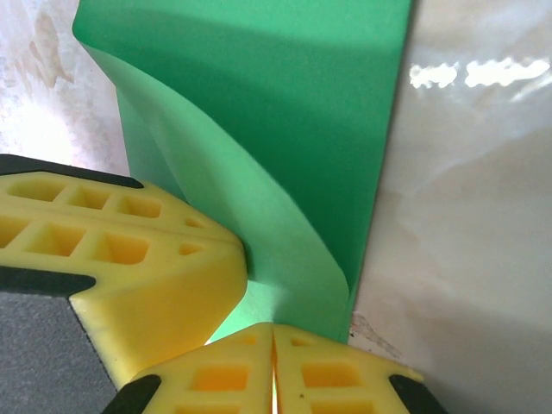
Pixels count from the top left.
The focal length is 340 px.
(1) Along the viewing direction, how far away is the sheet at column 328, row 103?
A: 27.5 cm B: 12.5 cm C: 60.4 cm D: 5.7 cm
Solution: D
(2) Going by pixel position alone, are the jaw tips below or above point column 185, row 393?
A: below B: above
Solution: B
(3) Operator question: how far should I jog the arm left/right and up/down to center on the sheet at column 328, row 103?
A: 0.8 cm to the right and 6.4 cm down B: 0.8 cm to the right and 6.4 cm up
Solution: B
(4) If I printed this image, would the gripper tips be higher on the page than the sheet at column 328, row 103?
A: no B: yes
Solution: A
